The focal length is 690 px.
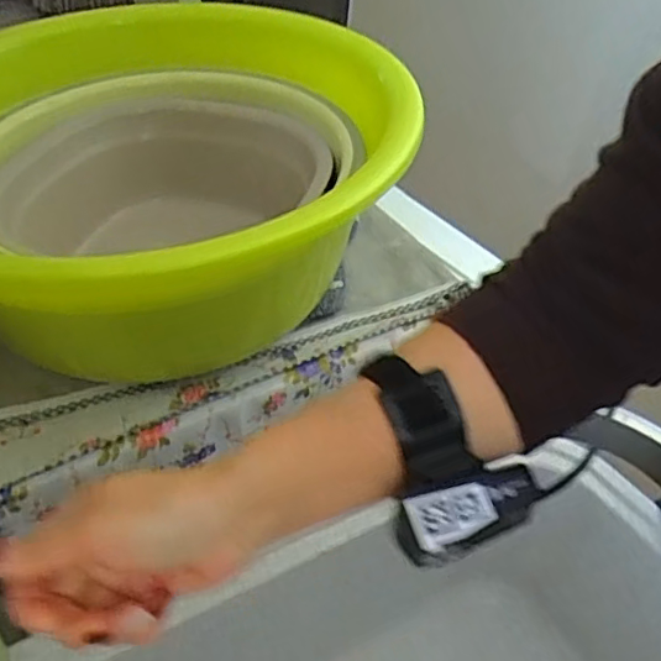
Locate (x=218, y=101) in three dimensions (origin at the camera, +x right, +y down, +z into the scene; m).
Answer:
(-0.106, -0.214, 0.647)

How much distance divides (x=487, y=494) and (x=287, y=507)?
3.73 inches

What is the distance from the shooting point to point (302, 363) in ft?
1.860

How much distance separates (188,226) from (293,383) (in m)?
0.229

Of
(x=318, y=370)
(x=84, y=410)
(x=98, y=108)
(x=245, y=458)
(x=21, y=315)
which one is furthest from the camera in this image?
(x=98, y=108)

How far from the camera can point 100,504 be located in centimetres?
31.2

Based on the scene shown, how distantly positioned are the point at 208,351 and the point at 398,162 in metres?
0.198

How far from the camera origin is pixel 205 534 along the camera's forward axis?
317 millimetres

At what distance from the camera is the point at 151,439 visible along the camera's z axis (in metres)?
0.496

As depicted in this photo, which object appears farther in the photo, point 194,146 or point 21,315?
point 194,146

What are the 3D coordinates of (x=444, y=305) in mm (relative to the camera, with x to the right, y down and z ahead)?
(102, -22, 639)

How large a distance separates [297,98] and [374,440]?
0.378 metres

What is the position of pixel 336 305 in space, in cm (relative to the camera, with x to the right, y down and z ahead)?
(0.5, -2.2, 62.6)

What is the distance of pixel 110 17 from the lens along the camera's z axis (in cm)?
64.7

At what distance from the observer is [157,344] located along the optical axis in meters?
0.498

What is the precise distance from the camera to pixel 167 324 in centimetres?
49.0

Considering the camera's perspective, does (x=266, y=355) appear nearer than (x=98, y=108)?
Yes

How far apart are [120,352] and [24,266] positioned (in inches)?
5.19

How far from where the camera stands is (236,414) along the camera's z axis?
535 mm

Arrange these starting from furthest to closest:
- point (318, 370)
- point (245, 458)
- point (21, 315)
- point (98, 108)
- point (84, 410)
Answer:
point (98, 108), point (318, 370), point (84, 410), point (21, 315), point (245, 458)

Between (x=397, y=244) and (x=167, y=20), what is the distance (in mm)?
310

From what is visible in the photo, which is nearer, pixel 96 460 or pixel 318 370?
pixel 96 460

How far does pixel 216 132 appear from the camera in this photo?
651mm
